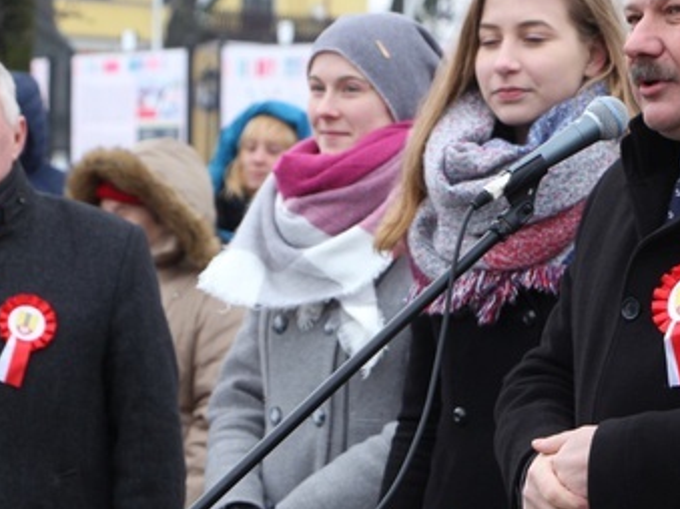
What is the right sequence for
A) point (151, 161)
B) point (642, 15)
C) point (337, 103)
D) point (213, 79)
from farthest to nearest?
point (213, 79) → point (151, 161) → point (337, 103) → point (642, 15)

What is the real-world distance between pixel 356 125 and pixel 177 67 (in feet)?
33.7

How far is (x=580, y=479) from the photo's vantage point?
9.41 ft

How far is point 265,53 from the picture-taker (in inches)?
565

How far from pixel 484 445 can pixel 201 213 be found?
227 cm

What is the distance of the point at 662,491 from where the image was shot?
9.03 ft

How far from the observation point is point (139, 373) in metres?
4.20

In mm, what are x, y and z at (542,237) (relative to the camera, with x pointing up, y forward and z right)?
(30, 3718, 359)

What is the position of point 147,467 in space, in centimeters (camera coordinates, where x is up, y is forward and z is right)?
(-43, 417, -38)

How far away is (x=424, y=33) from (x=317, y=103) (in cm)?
30

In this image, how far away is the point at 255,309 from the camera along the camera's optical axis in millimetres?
4567

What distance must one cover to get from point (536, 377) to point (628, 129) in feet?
1.50

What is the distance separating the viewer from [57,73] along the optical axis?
105 ft

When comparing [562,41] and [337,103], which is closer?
[562,41]

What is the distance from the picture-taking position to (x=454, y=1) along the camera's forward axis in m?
29.3

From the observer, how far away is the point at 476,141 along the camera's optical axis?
3861mm

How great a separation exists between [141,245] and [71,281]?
0.65 feet

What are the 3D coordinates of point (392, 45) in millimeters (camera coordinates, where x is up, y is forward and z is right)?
(457, 4576, 114)

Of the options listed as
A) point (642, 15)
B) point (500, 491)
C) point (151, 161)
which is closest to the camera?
point (642, 15)

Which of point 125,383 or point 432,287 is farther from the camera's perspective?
point 125,383

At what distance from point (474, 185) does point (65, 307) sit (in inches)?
36.0

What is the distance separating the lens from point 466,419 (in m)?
3.77

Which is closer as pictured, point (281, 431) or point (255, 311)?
point (281, 431)
